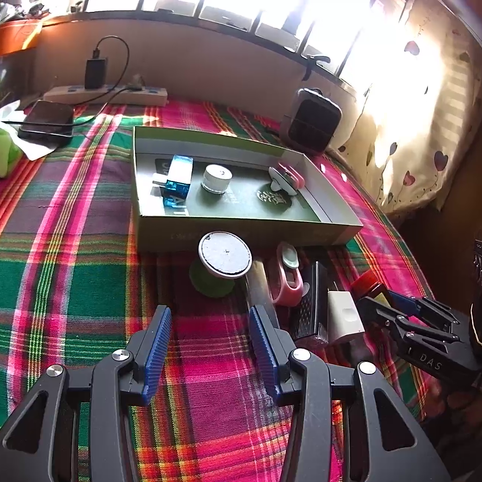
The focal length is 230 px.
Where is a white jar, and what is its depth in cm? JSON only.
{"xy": [217, 178], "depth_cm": 21.0}
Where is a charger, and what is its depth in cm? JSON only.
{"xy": [95, 74], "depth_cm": 30.2}
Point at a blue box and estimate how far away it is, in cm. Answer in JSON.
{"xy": [178, 182], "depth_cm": 19.4}
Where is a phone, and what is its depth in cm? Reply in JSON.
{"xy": [48, 118], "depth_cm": 21.5}
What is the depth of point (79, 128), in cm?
25.2
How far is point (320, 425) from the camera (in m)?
0.042
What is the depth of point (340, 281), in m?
0.202
